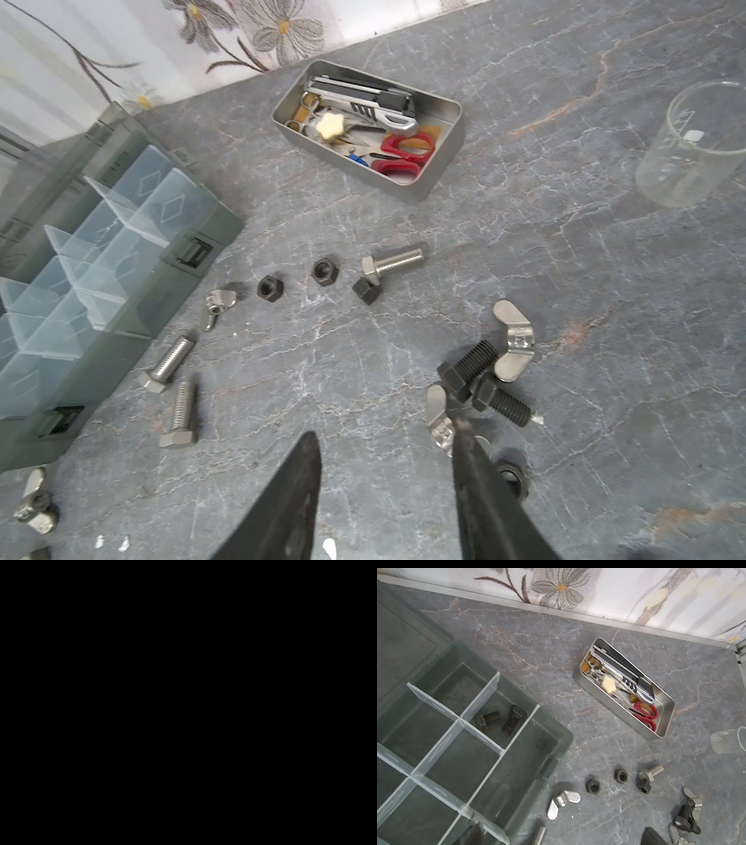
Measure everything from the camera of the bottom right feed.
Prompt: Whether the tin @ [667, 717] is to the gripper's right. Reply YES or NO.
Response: YES

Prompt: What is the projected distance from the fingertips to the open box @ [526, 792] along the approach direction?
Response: around 15.3 cm

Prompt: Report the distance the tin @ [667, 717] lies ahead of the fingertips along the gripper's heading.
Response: around 28.5 cm

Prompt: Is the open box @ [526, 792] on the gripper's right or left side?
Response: left

